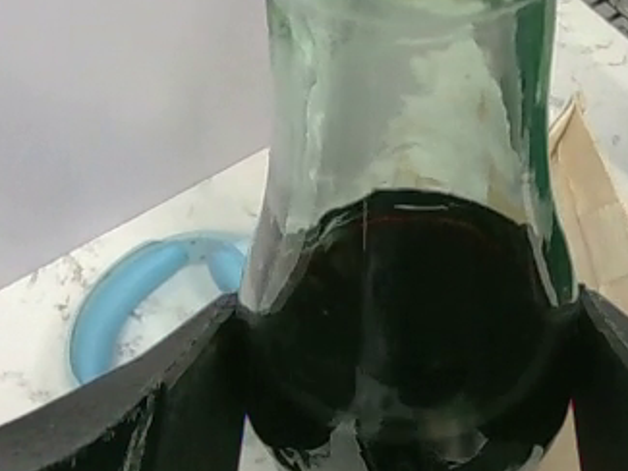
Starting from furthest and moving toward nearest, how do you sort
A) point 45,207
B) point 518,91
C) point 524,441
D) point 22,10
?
point 45,207
point 22,10
point 524,441
point 518,91

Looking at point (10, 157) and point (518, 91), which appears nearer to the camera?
point (518, 91)

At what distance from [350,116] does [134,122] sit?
0.601m

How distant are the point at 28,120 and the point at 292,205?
1.803 feet

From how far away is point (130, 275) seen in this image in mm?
676

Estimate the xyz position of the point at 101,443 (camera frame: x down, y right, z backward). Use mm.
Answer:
(21, -21, -81)

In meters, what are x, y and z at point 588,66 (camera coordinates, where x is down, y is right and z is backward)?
(-0.185, 0.299, -0.789)

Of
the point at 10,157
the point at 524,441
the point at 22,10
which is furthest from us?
the point at 10,157

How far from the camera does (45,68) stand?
0.577 meters

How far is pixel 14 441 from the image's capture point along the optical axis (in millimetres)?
83

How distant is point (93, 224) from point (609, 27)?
58.6 centimetres

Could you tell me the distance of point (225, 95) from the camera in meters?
0.692

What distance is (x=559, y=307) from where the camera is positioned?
0.115 meters

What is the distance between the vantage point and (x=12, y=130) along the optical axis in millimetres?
604

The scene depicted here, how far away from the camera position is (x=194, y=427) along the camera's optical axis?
108mm

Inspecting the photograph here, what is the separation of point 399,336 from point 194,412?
30 mm

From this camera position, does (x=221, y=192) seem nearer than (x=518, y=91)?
No

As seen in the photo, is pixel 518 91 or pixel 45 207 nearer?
pixel 518 91

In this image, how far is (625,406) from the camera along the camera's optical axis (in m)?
0.100

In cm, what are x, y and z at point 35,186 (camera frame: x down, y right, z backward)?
(-4.1, -22.5, -65.6)

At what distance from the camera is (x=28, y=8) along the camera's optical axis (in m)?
0.535

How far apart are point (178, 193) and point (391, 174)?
0.682 metres
